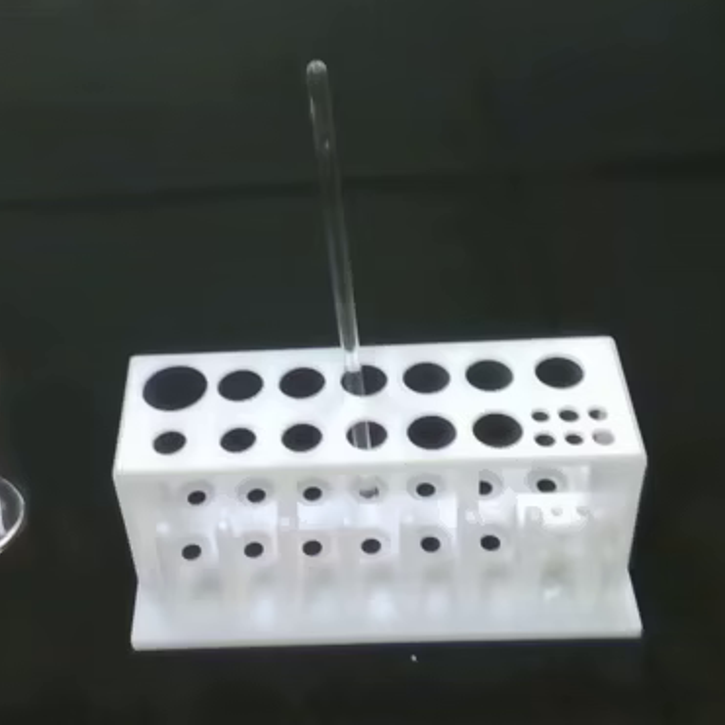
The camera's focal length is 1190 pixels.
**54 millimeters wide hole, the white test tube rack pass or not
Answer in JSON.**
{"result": false}

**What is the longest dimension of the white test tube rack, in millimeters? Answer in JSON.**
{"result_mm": 228}

